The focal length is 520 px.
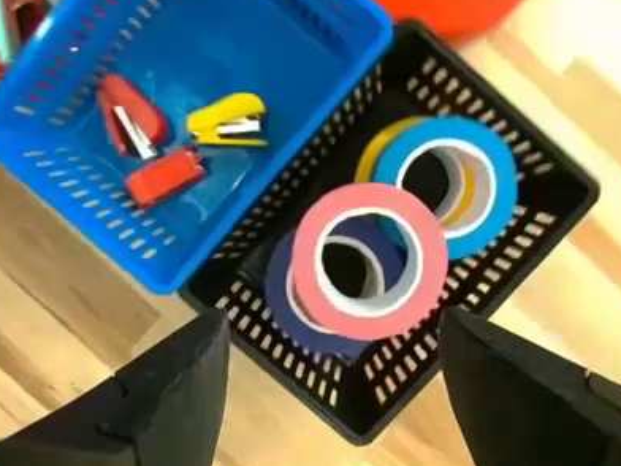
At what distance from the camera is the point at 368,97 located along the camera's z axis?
246 mm

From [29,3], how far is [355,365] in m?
0.25

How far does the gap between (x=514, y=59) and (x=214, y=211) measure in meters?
0.17

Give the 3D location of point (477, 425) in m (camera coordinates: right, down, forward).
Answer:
(0.029, 0.033, 0.089)

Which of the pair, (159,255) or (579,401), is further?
(159,255)

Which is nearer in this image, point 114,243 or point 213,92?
point 114,243

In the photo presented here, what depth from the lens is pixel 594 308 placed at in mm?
273

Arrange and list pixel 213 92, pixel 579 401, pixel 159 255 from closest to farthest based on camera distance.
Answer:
pixel 579 401
pixel 159 255
pixel 213 92

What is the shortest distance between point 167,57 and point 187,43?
1.3 centimetres

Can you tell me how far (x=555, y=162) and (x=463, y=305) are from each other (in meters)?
0.07

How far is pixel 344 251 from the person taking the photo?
9.73 inches

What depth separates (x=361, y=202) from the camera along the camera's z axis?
0.632ft

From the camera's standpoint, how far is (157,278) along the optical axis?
22.1 cm

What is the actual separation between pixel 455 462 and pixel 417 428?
0.094 ft

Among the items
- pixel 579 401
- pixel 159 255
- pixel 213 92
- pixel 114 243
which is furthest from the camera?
pixel 213 92

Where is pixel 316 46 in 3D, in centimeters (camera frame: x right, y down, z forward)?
(0.3, -9.4, 25.9)

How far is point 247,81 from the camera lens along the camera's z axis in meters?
0.26

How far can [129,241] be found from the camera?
23.1cm

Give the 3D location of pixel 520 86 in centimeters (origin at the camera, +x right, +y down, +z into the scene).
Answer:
(10.6, -7.5, 26.3)

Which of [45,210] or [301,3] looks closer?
[301,3]

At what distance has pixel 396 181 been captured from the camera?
8.46 inches

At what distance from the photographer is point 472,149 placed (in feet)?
0.70

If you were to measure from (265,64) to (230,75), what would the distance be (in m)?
0.02
